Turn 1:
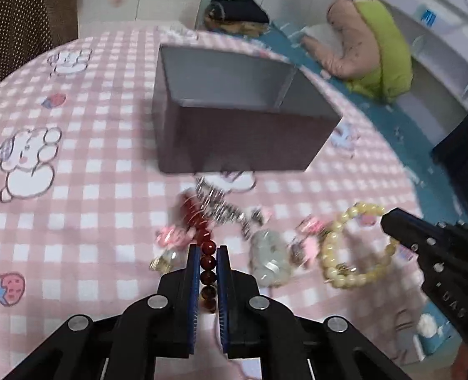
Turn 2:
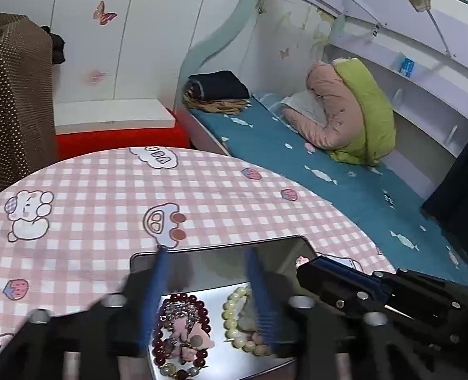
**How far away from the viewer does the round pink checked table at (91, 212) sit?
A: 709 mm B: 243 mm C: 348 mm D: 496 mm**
B

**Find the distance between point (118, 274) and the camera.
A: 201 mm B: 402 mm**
A

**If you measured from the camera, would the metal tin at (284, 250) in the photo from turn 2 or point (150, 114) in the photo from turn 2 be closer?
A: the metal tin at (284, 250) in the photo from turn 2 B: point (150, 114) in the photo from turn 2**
A

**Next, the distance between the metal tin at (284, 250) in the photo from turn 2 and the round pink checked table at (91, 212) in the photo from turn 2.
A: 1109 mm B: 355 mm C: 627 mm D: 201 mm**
D

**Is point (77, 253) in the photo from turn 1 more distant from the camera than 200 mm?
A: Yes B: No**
B

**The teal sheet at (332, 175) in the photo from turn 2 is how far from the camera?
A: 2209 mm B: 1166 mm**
B

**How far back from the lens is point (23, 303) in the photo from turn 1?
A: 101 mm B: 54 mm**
A

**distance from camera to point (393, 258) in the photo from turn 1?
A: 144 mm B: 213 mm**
B

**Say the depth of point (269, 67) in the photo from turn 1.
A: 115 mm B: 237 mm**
B

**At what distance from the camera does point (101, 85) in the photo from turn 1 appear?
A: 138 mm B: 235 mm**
B

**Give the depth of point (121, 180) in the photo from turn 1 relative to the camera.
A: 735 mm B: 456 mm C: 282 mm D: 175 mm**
D

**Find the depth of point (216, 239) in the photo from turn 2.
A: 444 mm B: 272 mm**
B

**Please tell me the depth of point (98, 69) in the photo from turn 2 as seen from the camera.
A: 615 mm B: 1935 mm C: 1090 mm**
C

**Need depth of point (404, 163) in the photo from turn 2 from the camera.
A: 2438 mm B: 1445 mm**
B

